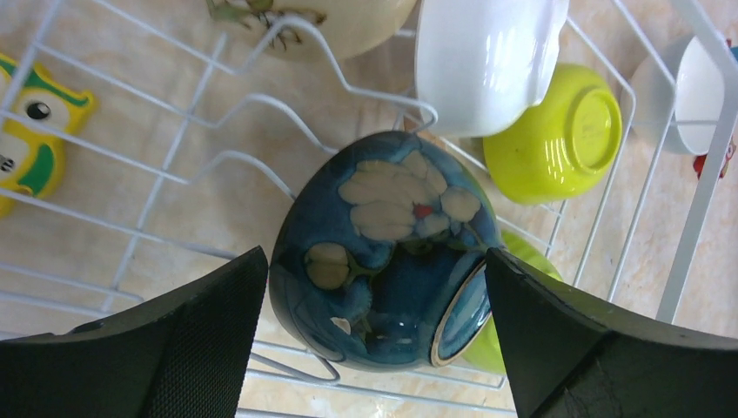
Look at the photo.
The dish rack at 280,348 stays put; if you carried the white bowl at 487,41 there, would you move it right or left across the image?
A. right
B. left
B. left
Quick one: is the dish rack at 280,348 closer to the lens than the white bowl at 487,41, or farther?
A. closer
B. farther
B. farther
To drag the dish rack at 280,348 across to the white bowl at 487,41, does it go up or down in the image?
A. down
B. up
B. up
